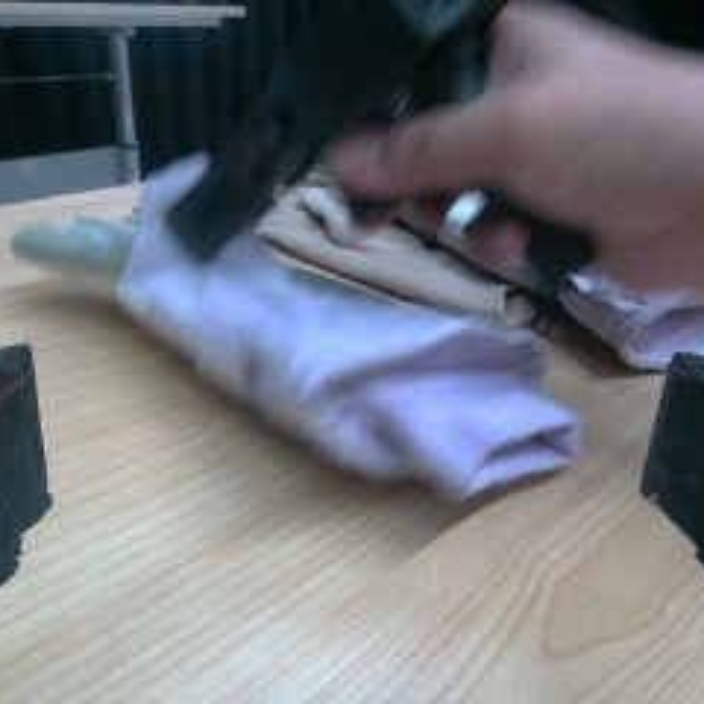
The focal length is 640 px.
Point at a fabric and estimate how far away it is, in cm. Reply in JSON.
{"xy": [400, 385], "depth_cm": 19.6}
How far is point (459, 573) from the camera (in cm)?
17.3
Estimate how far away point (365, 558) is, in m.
0.18
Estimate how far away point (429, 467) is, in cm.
18.5
